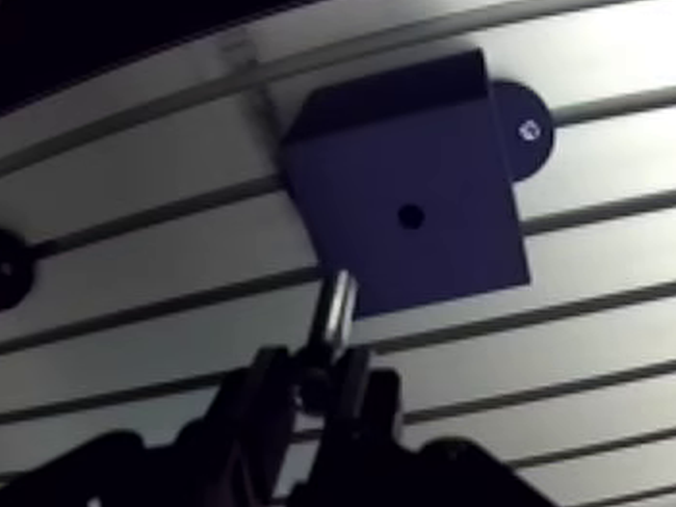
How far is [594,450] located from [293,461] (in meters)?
0.176

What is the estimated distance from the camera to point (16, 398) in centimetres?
43.0

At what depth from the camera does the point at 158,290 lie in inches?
14.79

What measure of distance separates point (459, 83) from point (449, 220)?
0.162ft

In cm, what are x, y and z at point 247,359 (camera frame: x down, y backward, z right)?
(5.6, -39.2, -4.9)

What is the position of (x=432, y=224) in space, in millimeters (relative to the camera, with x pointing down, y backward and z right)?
(-10, -261, 33)

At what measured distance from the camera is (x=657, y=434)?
1.280ft

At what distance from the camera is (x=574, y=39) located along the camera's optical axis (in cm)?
28.8

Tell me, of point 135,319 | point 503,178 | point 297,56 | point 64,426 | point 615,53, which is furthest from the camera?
point 64,426

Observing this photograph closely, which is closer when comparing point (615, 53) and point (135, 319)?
point (615, 53)

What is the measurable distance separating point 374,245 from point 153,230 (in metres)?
0.140

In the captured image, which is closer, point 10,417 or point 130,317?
point 130,317

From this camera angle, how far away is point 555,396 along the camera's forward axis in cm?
38.2

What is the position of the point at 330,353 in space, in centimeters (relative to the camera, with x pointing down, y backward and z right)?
(2.4, -17.9, -0.2)

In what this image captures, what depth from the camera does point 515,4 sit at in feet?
0.950

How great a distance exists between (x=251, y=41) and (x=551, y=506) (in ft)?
0.814

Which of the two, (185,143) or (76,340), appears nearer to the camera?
(185,143)

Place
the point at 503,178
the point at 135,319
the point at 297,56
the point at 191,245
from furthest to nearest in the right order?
the point at 135,319 → the point at 191,245 → the point at 297,56 → the point at 503,178

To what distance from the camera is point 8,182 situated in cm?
35.6

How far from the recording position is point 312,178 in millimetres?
258

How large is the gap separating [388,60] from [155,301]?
17.9 cm

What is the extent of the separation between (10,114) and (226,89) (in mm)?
113

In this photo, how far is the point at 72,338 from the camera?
40.1 cm
